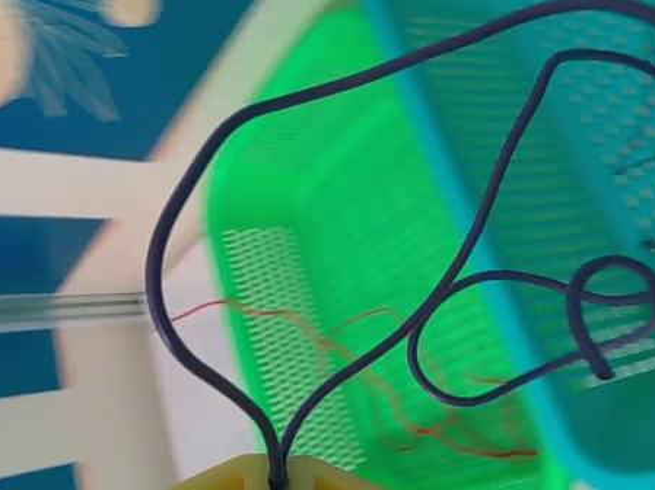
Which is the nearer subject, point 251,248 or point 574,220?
point 574,220

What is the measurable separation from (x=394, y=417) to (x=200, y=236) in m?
0.387

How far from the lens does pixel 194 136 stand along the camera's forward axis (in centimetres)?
56.6

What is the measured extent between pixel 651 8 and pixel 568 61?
0.051 meters

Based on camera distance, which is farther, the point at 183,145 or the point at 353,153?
the point at 183,145

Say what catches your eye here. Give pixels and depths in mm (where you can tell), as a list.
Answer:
- green basket (248,266): 542 mm
- teal basket (496,222): 325 mm
- dark cable (155,280)

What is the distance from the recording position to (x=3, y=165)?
0.514 meters

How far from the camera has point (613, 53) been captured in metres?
0.363

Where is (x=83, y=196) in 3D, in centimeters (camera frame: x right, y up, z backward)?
(-26.5, 5.4, -60.5)

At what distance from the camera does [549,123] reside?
0.387m

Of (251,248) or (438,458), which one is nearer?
(438,458)

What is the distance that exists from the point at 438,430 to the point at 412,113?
24.8cm

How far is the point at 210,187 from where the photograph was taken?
54.3 centimetres

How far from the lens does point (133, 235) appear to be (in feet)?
2.368

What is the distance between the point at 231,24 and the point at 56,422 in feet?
2.064

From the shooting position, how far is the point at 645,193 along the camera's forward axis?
0.349m

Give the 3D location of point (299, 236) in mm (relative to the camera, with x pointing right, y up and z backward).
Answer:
(-28, 8, -575)

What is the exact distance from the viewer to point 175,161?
1.949 ft
